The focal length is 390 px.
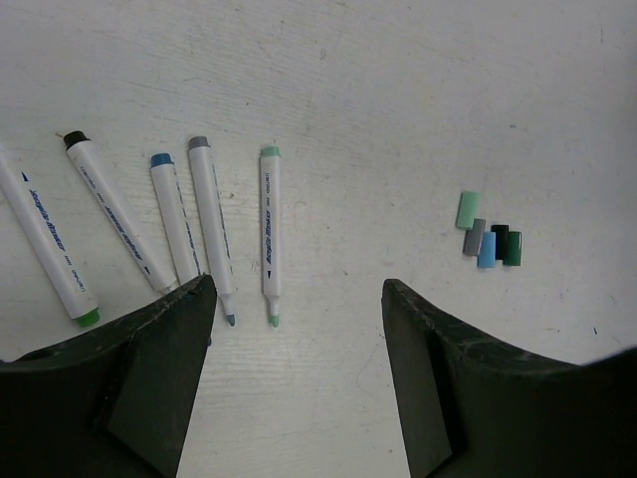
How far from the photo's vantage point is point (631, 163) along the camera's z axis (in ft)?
1.436

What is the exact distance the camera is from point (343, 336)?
27.4cm

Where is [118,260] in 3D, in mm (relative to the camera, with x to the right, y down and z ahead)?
(-105, 10, 212)

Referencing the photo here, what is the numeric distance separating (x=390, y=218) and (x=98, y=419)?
24.7 cm

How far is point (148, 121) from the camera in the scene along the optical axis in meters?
0.220

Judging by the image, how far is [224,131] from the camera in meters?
0.238

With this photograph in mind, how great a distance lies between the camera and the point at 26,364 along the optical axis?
6.6cm

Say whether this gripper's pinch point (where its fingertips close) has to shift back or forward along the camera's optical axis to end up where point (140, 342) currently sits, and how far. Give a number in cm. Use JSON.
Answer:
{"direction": "back", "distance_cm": 6.1}

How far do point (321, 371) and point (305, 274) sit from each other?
68 millimetres

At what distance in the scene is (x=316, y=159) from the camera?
265 mm

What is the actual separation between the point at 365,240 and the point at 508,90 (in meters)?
0.206

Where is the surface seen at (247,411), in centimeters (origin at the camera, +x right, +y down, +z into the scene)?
(-4.0, 10.6, 24.3)

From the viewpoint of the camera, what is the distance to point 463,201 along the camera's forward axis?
32.0 cm

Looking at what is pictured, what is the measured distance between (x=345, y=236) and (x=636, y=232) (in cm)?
38.4

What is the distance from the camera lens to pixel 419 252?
0.996 ft

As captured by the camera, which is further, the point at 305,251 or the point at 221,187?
the point at 305,251

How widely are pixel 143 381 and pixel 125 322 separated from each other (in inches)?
0.68

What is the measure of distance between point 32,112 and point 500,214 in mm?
344

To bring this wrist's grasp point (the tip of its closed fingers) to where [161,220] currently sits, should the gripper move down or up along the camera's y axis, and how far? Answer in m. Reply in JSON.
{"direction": "up", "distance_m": 0.029}

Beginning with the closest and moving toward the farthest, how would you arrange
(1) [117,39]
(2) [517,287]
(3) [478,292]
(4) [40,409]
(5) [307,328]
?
(4) [40,409] → (1) [117,39] → (5) [307,328] → (3) [478,292] → (2) [517,287]

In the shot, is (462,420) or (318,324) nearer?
(462,420)

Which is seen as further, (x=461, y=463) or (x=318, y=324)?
(x=318, y=324)

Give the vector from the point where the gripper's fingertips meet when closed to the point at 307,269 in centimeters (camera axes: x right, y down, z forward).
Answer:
(0.3, 0.1, 11.2)

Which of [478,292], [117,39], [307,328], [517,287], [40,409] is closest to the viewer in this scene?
[40,409]

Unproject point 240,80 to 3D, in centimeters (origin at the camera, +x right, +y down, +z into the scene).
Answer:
(-4.4, -10.1, 24.3)

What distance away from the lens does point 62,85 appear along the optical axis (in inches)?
7.92

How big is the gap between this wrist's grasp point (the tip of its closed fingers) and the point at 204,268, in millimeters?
98
